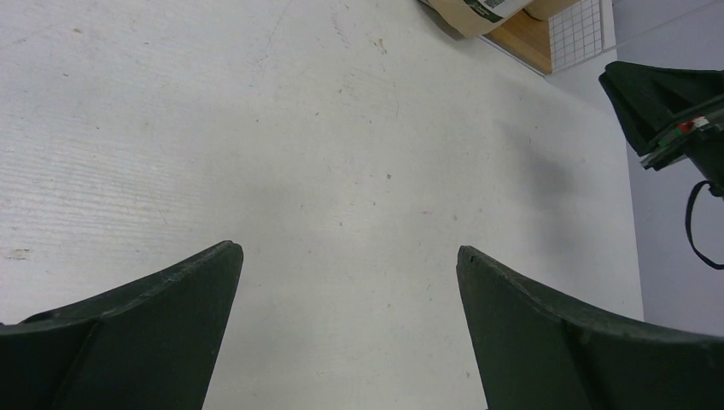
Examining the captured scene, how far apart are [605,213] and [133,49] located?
2.169 feet

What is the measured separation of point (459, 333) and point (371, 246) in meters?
0.14

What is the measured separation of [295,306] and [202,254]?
15.6cm

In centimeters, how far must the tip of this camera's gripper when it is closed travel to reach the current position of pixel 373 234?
17.0

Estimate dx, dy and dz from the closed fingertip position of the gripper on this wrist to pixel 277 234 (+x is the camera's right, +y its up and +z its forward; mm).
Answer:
(-55, -1, 119)

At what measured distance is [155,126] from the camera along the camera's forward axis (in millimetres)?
231

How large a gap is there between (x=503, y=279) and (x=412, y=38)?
1.110 feet

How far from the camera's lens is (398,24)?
0.37 meters

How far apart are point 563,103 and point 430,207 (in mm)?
346

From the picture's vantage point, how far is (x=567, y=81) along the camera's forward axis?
571 mm

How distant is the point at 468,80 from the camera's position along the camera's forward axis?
0.42 m

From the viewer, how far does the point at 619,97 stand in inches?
13.38

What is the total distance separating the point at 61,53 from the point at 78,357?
0.22 meters

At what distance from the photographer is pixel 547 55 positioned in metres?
0.52

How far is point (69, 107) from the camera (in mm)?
207

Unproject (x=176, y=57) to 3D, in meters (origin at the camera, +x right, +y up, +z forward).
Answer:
(-0.122, 0.101, 0.243)

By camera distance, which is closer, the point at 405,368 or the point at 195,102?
the point at 195,102

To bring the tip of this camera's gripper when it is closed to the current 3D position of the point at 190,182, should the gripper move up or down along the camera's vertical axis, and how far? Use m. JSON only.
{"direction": "up", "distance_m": 0.035}

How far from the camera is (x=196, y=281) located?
0.11 m

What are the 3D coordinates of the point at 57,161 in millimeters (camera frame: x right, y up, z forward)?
(-166, 26, 201)

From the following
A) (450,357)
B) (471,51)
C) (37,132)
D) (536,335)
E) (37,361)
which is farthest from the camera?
(471,51)

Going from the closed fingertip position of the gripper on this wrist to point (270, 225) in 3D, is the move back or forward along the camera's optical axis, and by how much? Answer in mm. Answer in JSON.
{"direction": "forward", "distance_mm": 117}

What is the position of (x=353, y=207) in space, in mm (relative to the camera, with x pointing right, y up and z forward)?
(-6, 2, 310)

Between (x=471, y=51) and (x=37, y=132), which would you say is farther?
(x=471, y=51)

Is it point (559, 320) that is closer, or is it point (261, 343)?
point (559, 320)

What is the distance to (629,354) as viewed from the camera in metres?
0.05

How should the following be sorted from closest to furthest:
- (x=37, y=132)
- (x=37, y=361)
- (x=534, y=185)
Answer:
(x=37, y=361)
(x=37, y=132)
(x=534, y=185)
